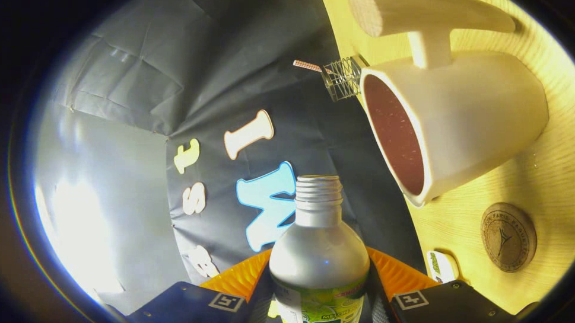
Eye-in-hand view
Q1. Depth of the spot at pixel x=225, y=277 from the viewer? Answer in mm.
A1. Approximately 91 millimeters

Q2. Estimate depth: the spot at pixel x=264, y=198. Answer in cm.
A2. Approximately 71.7 centimeters

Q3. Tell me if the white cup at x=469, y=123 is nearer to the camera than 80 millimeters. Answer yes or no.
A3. Yes

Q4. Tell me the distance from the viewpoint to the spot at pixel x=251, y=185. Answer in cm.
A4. Approximately 76.3 centimeters

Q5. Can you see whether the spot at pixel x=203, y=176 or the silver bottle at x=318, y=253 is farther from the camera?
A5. The spot at pixel x=203, y=176

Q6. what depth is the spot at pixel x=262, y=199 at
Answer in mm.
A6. Approximately 721 millimeters

